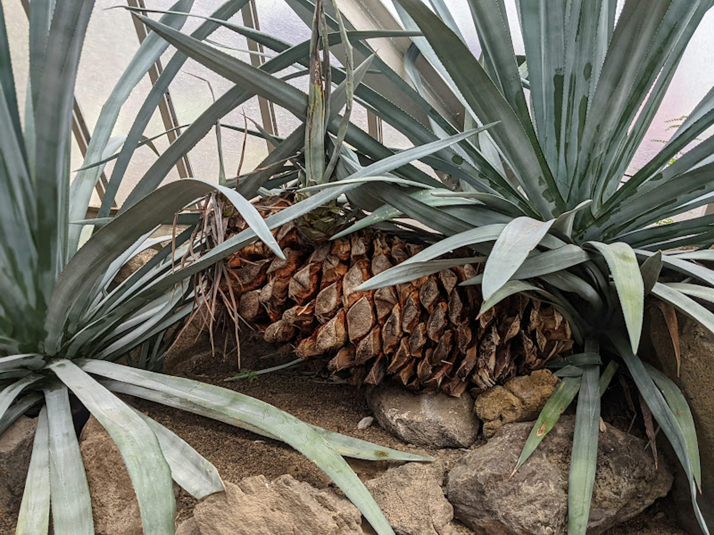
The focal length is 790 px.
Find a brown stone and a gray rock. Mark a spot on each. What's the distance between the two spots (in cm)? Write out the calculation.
Brown stone: at (515, 400), depth ≈ 109.7 cm
Gray rock: at (425, 416), depth ≈ 110.5 cm
Offset across the image ≈ 12.5 cm
Depth offset = 110.5 − 109.7 = 0.8 cm
Straight-line distance = √(offset across the image² + depth offset²) = √(12.5² + 0.8²) = 12.5 cm
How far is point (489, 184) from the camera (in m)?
1.125
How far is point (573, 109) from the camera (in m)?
1.063
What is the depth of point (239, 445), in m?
1.101
